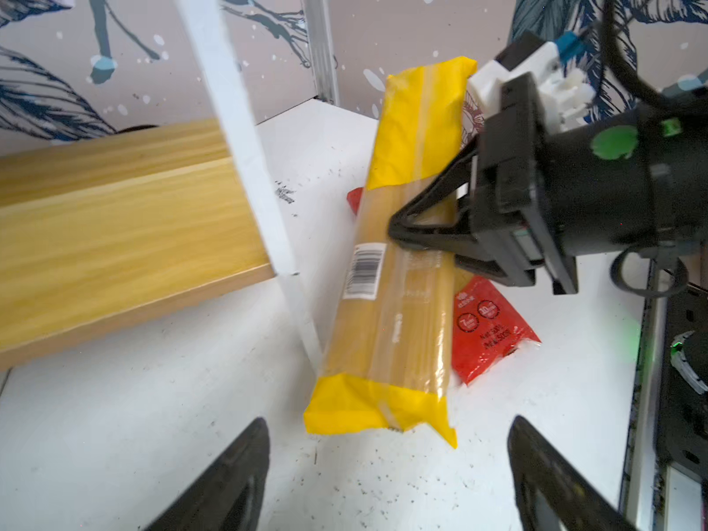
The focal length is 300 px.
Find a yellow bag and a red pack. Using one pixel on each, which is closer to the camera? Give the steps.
Yellow bag: pixel (381, 386), depth ≈ 16.1 cm
Red pack: pixel (490, 328), depth ≈ 28.8 cm
Depths: 16.1 < 28.8
Closer: yellow bag
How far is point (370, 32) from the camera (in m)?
0.61
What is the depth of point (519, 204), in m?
0.11
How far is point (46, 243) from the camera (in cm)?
17.3
